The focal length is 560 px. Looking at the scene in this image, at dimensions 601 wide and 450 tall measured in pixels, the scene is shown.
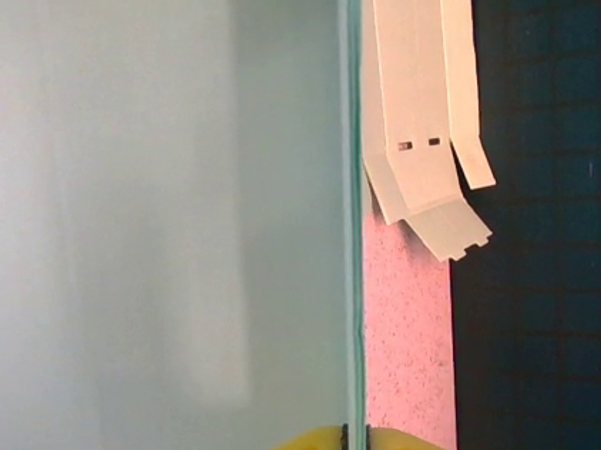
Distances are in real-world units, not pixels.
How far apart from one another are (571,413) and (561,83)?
27.3 centimetres

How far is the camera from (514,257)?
0.457 metres

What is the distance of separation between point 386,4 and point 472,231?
0.170 m

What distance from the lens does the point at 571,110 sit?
1.395 feet

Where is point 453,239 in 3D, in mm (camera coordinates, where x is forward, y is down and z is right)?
(385, 11, 108)

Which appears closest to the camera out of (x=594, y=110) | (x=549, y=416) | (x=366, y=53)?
(x=366, y=53)

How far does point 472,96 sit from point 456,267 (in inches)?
5.76

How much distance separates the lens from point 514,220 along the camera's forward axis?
45.4 centimetres

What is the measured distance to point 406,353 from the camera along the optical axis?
1.275 ft

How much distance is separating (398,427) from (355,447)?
1.053 ft

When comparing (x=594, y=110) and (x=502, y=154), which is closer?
(x=594, y=110)

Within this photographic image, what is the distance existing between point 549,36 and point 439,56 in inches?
3.62

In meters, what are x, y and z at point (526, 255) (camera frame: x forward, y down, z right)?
(0.452, 0.026, 0.189)

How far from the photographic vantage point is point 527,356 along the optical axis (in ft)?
1.504

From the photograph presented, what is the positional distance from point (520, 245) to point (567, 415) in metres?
0.150

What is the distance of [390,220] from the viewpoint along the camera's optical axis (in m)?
0.339

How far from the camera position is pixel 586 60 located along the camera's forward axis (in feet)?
1.369

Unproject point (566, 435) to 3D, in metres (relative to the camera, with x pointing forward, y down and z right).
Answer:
(0.448, 0.180, 0.227)

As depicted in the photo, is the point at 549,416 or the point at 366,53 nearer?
the point at 366,53

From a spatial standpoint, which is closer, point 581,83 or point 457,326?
point 581,83

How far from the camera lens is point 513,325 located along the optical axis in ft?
1.517

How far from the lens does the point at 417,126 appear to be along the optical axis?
0.398 meters

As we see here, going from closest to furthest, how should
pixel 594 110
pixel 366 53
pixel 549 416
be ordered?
pixel 366 53
pixel 594 110
pixel 549 416
